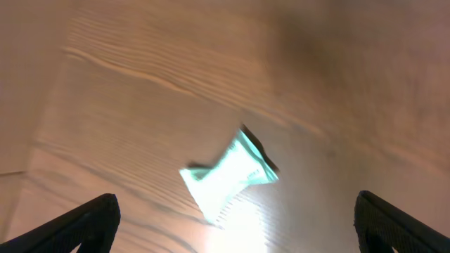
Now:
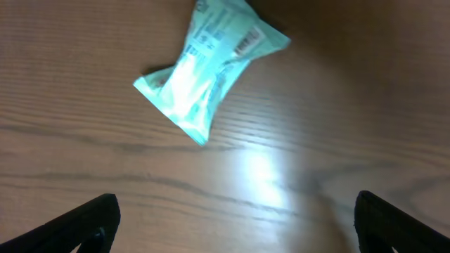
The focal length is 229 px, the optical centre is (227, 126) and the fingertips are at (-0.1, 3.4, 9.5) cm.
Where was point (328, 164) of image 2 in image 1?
out of view
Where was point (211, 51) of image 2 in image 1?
[233, 173]
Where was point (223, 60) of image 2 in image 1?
[239, 180]
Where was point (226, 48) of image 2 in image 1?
[241, 174]
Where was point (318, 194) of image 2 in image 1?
out of view
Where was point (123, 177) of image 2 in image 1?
[146, 225]
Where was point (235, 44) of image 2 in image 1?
[247, 174]
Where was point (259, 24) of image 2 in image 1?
[264, 167]
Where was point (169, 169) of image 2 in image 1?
[179, 229]
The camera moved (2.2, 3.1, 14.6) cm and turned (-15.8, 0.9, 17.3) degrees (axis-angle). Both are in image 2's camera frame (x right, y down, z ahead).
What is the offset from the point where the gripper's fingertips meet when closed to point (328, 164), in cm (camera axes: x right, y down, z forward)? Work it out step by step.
Match in image 1: out of view, so can't triangulate
Depth by eye ≈ 23.0 cm
Right of the camera ≈ 10.3 cm
Down from the camera ≈ 3.8 cm
From the fingertips = (right, down, depth) − fingertips = (10.3, 3.8, 23.0) − (-0.1, 3.4, 9.5) = (10.4, 0.4, 13.5) cm
Between the fingers? no
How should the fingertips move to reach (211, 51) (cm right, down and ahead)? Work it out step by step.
Match in image 1: (233, 173)
Lens distortion: small
Without the rotation = (233, 173) rotated by (15.8, -0.9, -17.3) degrees = (233, 107)
Parallax in y = 107 − 51 = 56 px
Pixels from centre = 107 − 126 = -19 px
Depth = (focal length × move down − pixels from centre × move ahead) ÷ parallax = (229 × 3.1 − (-19) × 14.6) ÷ 56 = (709.9 − (-277.4)) ÷ 56 = 987.3 ÷ 56 = 17.6 cm
Right of the camera = (x − centre x) × depth ÷ focal length = (211 − 227) × 17.6 ÷ 229 = -1.2 cm
Down from the camera = (y − centre y) × depth ÷ focal length = (51 − 126) × 17.6 ÷ 229 = -5.8 cm
From the fingertips = (right, down, depth) − fingertips = (-1.2, -5.8, 17.6) − (-0.1, 3.4, 9.5) = (-1.1, -9.2, 8.1) cm
Between the fingers? no
